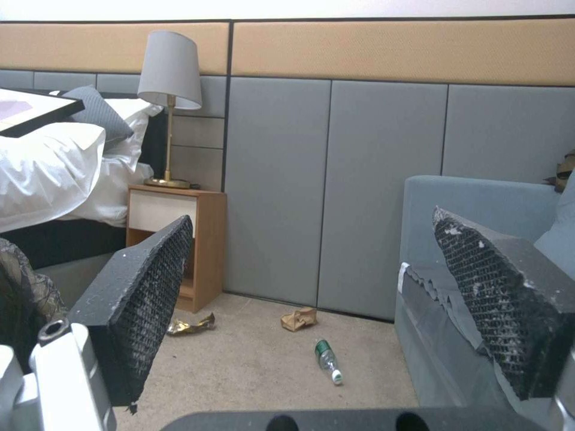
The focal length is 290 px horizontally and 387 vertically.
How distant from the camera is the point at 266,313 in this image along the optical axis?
132.5cm

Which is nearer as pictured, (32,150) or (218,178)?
(32,150)

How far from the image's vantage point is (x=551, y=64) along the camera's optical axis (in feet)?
3.68

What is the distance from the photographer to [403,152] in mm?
1259

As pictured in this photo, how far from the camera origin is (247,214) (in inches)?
57.64

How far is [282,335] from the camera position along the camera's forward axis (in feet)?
3.81

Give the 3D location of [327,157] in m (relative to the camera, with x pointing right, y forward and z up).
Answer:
(0.178, 1.345, 0.202)

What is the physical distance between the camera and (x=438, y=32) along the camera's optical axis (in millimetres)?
1214

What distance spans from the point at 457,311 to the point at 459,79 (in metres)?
0.90

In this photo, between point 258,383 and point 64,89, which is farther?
point 64,89

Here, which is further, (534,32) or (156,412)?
(534,32)

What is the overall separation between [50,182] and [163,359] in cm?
55.8

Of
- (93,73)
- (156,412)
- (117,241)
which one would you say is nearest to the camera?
(156,412)

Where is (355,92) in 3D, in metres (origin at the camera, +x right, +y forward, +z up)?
(0.296, 1.302, 0.415)

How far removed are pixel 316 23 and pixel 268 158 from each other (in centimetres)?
51.3

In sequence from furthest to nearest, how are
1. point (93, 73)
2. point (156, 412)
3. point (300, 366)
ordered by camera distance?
point (93, 73)
point (300, 366)
point (156, 412)

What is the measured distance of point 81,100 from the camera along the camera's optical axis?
3.744 ft

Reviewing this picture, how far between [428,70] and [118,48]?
1595mm

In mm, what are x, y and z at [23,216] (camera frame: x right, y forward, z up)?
(-795, 864, 0)

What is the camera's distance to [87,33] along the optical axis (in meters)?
1.64

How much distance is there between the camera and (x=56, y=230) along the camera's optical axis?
1004 millimetres

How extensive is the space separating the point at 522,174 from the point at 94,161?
1.64m

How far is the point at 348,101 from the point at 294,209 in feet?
1.46
